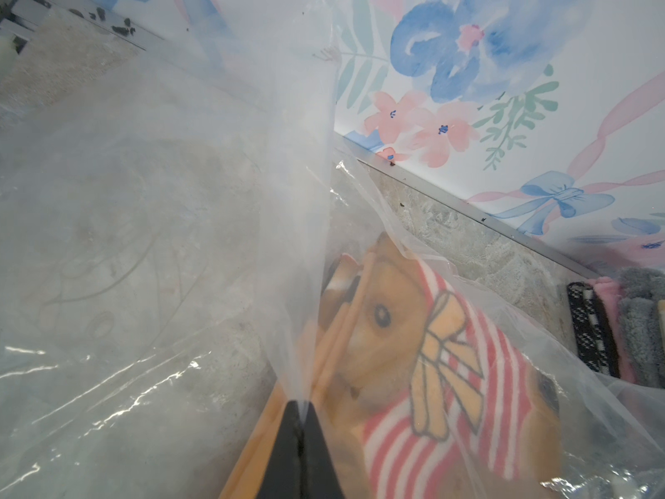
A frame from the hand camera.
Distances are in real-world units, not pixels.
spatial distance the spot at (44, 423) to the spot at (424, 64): 16.1 in
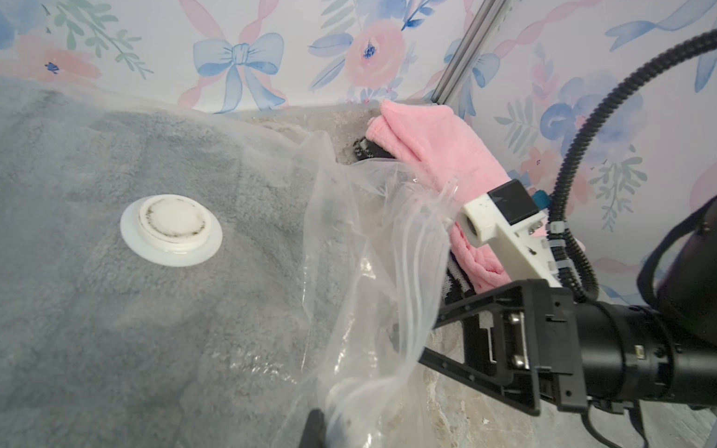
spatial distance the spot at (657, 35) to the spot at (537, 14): 7.5 in
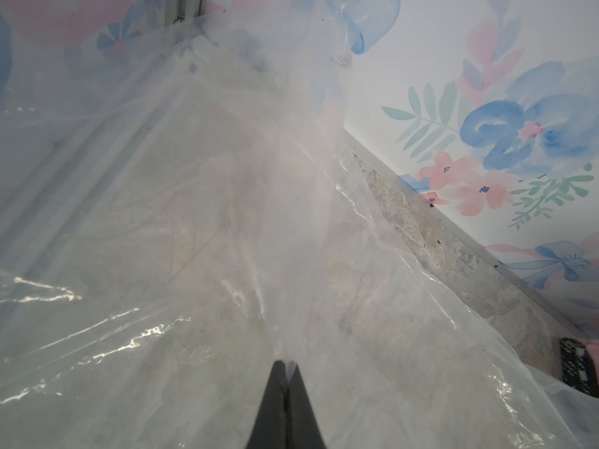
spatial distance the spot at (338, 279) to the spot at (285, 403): 8.6 in
